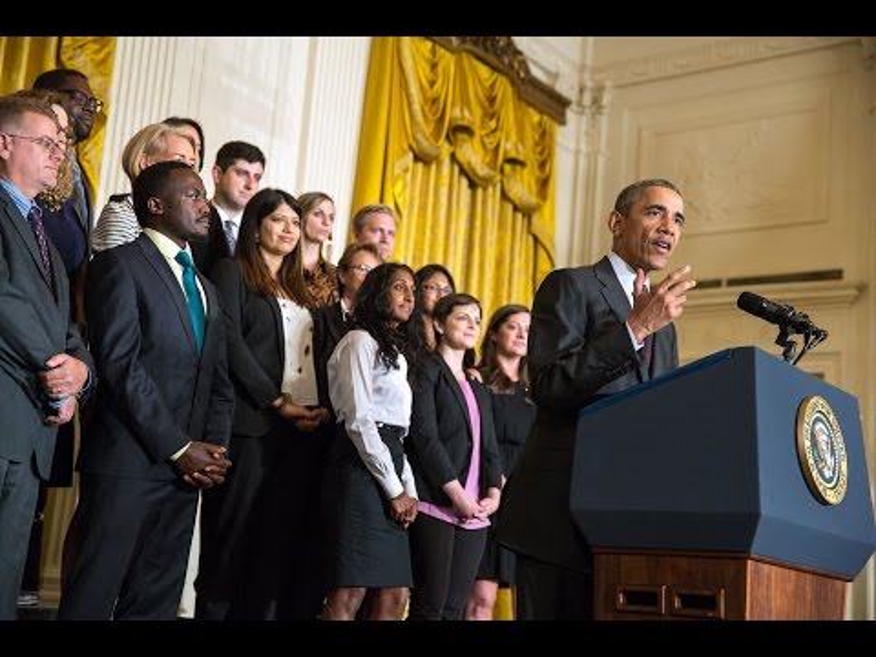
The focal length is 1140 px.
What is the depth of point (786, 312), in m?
2.19
